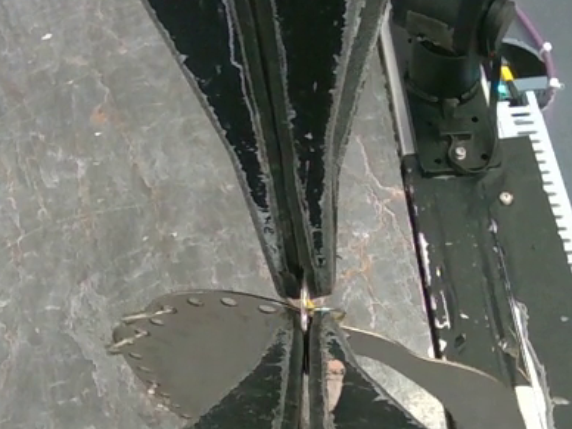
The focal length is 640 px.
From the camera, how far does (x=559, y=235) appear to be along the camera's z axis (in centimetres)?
49.6

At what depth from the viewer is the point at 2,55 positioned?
0.649 metres

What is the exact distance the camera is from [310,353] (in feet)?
0.395

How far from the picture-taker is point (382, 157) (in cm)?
55.3

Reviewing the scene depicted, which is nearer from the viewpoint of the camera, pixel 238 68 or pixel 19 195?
pixel 238 68

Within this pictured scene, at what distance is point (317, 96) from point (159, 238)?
1.426ft

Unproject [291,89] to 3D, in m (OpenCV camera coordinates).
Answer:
(0.001, -0.021, 0.108)

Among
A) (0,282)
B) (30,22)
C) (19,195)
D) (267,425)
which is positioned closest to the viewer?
(267,425)

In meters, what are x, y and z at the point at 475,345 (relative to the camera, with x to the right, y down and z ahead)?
(0.140, 0.097, 0.459)

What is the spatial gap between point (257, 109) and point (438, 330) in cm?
39.1

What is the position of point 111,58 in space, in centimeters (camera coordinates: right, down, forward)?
(-16.9, -15.1, 63.7)

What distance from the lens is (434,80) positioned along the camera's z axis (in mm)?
541

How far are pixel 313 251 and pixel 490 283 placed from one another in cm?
38.6

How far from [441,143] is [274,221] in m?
0.444

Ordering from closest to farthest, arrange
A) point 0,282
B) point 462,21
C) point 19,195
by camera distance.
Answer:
point 462,21 < point 0,282 < point 19,195

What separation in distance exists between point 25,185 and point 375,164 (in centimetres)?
30.4

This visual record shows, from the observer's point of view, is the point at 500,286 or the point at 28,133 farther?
the point at 28,133

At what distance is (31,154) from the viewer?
1.914 ft

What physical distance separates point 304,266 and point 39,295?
0.430 meters

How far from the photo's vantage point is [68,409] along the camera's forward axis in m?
0.460

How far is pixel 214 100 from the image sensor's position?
0.110 m

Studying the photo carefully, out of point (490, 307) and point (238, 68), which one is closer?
point (238, 68)

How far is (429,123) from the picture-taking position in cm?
55.3
